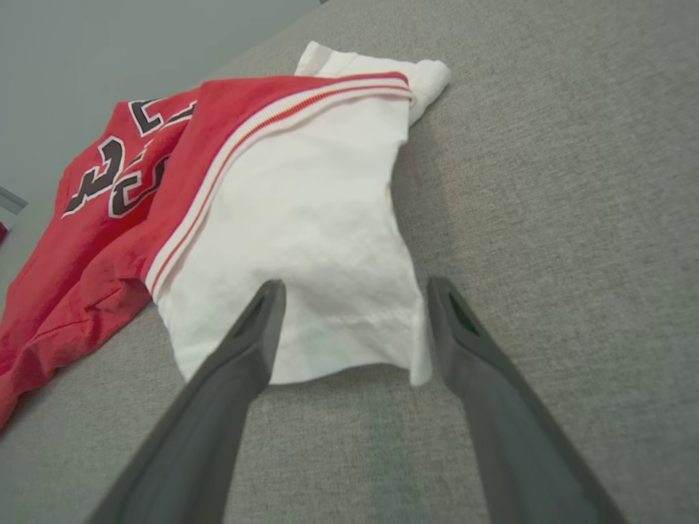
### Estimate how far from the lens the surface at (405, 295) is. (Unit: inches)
3.8

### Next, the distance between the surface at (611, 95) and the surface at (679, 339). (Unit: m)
0.097

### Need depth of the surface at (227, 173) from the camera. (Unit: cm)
14.8

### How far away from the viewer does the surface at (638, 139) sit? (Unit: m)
0.128

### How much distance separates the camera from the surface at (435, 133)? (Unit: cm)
17.2

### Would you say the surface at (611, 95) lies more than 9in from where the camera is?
No

